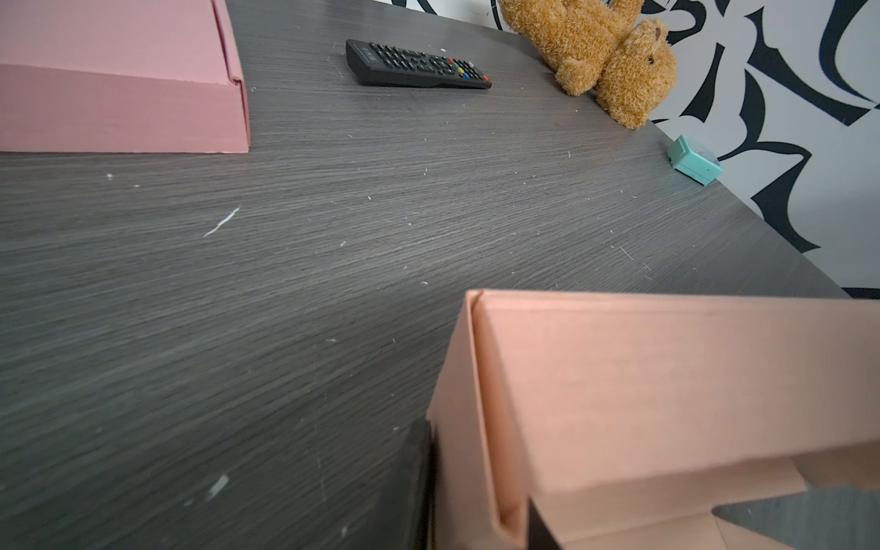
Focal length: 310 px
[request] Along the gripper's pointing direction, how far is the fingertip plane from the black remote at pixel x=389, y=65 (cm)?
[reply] ~26.6 centimeters
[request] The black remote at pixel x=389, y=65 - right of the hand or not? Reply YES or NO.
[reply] NO
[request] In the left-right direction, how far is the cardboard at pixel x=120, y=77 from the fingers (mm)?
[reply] 154 millimeters to the left
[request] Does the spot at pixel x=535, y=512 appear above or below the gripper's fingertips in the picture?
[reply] below
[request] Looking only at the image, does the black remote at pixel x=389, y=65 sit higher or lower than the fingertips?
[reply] higher
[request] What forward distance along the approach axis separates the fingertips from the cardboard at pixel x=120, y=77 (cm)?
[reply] ~10.6 centimeters
